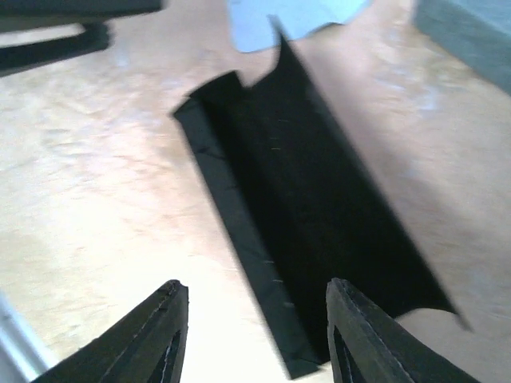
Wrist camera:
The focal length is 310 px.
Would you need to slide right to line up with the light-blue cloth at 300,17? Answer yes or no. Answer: Yes.
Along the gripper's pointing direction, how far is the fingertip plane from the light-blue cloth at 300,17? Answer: 17.9 centimetres.
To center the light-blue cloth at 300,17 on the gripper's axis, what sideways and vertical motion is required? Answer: 2.9 centimetres to the right and 8.5 centimetres up.
